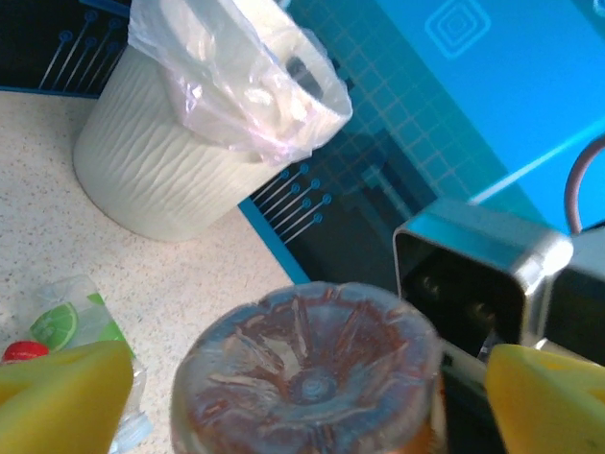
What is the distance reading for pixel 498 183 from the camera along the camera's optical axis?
1.937 ft

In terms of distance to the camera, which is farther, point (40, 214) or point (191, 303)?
point (191, 303)

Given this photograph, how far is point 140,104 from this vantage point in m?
0.388

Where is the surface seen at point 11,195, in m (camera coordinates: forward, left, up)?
(0.405, 0.319, 0.035)

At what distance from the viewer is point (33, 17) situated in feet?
1.451

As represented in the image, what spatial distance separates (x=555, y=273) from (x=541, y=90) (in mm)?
569

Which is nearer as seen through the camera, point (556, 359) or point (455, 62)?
point (556, 359)

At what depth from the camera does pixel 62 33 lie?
481mm

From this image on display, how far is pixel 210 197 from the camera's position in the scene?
1.464 feet

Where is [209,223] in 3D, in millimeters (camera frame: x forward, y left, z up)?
(524, 130, 5)

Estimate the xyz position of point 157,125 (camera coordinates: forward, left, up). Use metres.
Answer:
(0.384, 0.150, 0.105)

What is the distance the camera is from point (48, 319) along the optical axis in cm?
31.6

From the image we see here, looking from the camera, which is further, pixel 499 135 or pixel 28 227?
pixel 499 135

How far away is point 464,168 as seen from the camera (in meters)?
0.608

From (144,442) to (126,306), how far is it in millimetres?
145

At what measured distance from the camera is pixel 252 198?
0.785 metres

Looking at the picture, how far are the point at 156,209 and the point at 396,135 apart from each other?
41.1 centimetres

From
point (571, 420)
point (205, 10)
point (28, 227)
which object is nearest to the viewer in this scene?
point (571, 420)

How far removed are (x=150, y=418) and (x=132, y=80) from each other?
35.3 centimetres

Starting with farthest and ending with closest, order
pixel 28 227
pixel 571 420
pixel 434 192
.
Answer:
pixel 434 192
pixel 28 227
pixel 571 420

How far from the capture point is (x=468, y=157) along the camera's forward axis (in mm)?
602

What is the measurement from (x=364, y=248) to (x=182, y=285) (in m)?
0.348

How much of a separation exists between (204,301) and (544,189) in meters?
0.537
